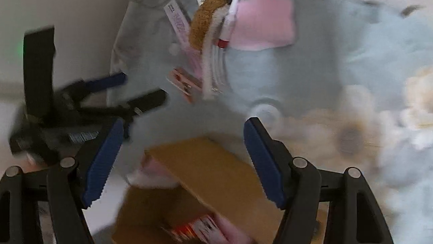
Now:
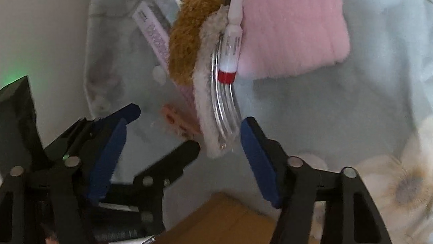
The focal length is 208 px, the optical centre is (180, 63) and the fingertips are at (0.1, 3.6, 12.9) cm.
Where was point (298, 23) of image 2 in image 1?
[266, 21]
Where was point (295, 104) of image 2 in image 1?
[260, 69]
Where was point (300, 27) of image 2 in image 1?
[267, 23]
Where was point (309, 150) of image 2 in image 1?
[268, 101]
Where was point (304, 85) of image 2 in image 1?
[267, 57]
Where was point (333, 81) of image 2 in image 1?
[285, 56]
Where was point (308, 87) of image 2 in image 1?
[269, 58]
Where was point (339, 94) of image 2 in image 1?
[289, 65]
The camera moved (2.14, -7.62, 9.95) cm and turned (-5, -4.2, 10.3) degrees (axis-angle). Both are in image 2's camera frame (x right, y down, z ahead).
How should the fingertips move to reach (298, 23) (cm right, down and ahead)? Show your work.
Same point in image 1: (266, 21)
Lens distortion: too large to triangulate
Depth by eye ≈ 11.0 cm
Right of the camera ≈ 7.1 cm
Down from the camera ≈ -2.4 cm
From the fingertips = (right, down, depth) - fingertips = (7.1, -2.4, 11.0) - (0.1, 3.6, 12.9) = (7.0, -6.0, -1.9) cm
Between the fingers? no
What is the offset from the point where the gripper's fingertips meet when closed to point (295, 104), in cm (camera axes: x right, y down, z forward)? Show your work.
Same point in image 1: (260, 69)
Lens distortion: too large to triangulate
Depth by eye ≈ 17.3 cm
Right of the camera ≈ 10.9 cm
Down from the camera ≈ 3.9 cm
From the fingertips = (right, down, depth) - fingertips = (10.9, 3.9, 17.3) - (0.1, 3.6, 12.9) = (10.8, 0.3, 4.4) cm
Between the fingers? no
